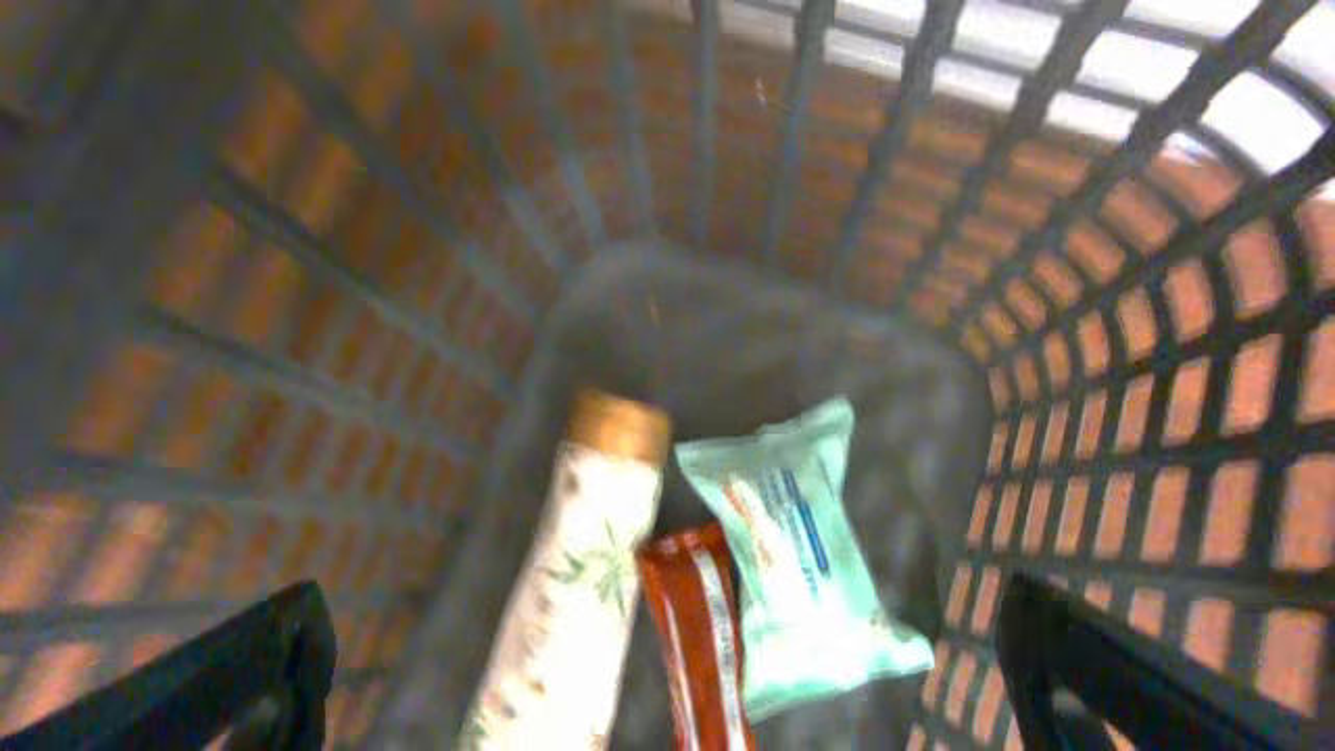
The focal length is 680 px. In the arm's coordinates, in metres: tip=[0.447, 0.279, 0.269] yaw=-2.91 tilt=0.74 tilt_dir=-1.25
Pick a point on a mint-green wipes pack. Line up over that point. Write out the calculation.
Mint-green wipes pack: at (804, 553)
Going straight down, the gripper lands at: (703, 587)
Gap right in the picture ≈ 0.045 m
Gap up in the picture ≈ 0.015 m
Picture right, in the arm's axes = (cos(yaw), sin(yaw)) = (cos(-2.91), sin(-2.91)) = (-0.973, -0.230)
Picture up, in the arm's axes = (-sin(yaw), cos(yaw)) = (0.230, -0.973)
Move = gap right × picture right + gap up × picture up = 0.045 × (-0.973, -0.230) + 0.015 × (0.230, -0.973) = (-0.040, -0.025) m
Target = tip + move = (0.447, 0.279) + (-0.040, -0.025) = (0.407, 0.254) m
Length of the move = √((-0.040)² + (-0.025)²) = 0.047 m
Already lined up (within 0.02 m)? 0.047 ≥ 0.02, so no
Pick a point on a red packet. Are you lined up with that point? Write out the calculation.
Red packet: at (699, 624)
Going straight down, the gripper lands at: (703, 587)
Gap right in the picture ≈ -0.001 m
Gap up in the picture ≈ -0.015 m
Picture right, in the arm's axes = (cos(yaw), sin(yaw)) = (cos(-2.91), sin(-2.91)) = (-0.973, -0.230)
Picture up, in the arm's axes = (-sin(yaw), cos(yaw)) = (0.230, -0.973)
Move = gap right × picture right + gap up × picture up = -0.001 × (-0.973, -0.230) + (-0.015) × (0.230, -0.973) = (-0.002, 0.015) m
Target = tip + move = (0.447, 0.279) + (-0.002, 0.015) = (0.445, 0.294) m
Length of the move = √((-0.002)² + 0.015²) = 0.015 m
Lined up (within 0.02 m)? 0.015 < 0.02, so yes
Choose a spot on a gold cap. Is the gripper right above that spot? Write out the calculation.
Gold cap: at (620, 426)
Going straight down, the gripper lands at: (703, 587)
Gap right in the picture ≈ -0.037 m
Gap up in the picture ≈ 0.071 m
Picture right, in the arm's axes = (cos(yaw), sin(yaw)) = (cos(-2.91), sin(-2.91)) = (-0.973, -0.230)
Picture up, in the arm's axes = (-sin(yaw), cos(yaw)) = (0.230, -0.973)
Move = gap right × picture right + gap up × picture up = -0.037 × (-0.973, -0.230) + 0.071 × (0.230, -0.973) = (0.052, -0.061) m
Target = tip + move = (0.447, 0.279) + (0.052, -0.061) = (0.499, 0.218) m
Length of the move = √(0.052² + (-0.061)²) = 0.080 m
Lined up (within 0.02 m)? 0.080 ≥ 0.02, so no
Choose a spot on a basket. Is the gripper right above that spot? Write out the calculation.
Basket: at (313, 313)
Going straight down, the gripper lands at: (703, 587)
Gap right in the picture ≈ -0.113 m
Gap up in the picture ≈ 0.081 m
Picture right, in the arm's axes = (cos(yaw), sin(yaw)) = (cos(-2.91), sin(-2.91)) = (-0.973, -0.230)
Picture up, in the arm's axes = (-sin(yaw), cos(yaw)) = (0.230, -0.973)
Move = gap right × picture right + gap up × picture up = -0.113 × (-0.973, -0.230) + 0.081 × (0.230, -0.973) = (0.129, -0.053) m
Target = tip + move = (0.447, 0.279) + (0.129, -0.053) = (0.576, 0.226) m
Length of the move = √(0.129² + (-0.053)²) = 0.139 m
Lined up (within 0.02 m)? 0.139 ≥ 0.02, so no
